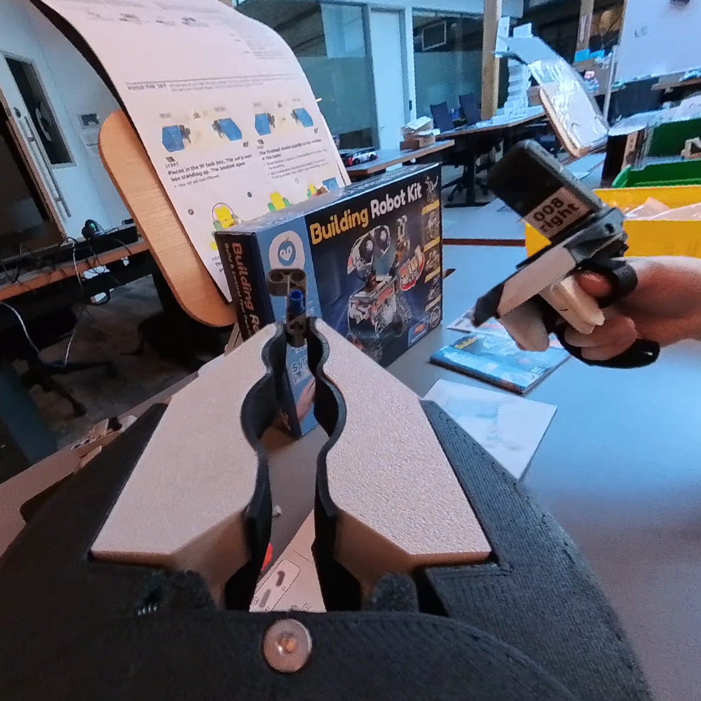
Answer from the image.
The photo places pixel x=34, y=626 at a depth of 5 cm.
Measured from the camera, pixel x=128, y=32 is 41 cm away.
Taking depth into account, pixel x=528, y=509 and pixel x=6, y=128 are 458 cm apart.
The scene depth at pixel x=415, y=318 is 58 cm.
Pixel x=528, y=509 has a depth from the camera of 7 cm.
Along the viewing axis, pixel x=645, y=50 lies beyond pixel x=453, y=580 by 321 cm.
